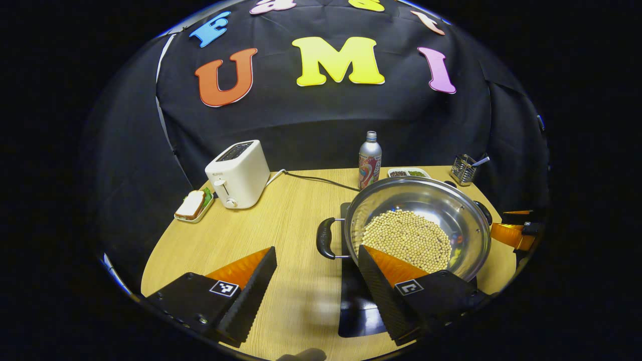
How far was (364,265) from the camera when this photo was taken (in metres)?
0.121

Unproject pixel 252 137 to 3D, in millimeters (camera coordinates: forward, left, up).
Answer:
(598, 284, 216)

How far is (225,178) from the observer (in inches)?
13.98

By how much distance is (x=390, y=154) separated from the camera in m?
0.645

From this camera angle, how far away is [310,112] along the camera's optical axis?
1.791 ft

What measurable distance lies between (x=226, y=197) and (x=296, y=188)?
0.214 metres

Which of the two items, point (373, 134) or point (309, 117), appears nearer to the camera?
point (373, 134)

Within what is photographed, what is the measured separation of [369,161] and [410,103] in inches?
15.88

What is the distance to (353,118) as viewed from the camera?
558mm

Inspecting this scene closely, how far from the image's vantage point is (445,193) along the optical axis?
28.0cm

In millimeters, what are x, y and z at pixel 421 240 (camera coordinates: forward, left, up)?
(255, -200, -129)

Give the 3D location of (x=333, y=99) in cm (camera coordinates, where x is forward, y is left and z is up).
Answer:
(51.4, -4.7, 35.3)

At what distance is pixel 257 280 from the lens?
0.273 feet

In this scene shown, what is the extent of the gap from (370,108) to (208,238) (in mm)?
718

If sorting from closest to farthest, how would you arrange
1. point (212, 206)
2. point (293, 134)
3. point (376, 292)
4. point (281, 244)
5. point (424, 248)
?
point (376, 292), point (424, 248), point (281, 244), point (212, 206), point (293, 134)

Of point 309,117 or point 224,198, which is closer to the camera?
point 224,198

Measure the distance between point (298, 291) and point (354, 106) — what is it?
643mm

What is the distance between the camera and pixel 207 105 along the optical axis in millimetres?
488

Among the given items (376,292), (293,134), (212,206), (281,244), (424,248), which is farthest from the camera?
(293,134)

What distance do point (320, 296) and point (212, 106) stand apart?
31.62 inches

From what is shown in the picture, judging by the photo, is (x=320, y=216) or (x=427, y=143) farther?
(x=427, y=143)

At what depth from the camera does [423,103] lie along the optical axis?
49.5cm

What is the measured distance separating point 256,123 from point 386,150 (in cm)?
55.2
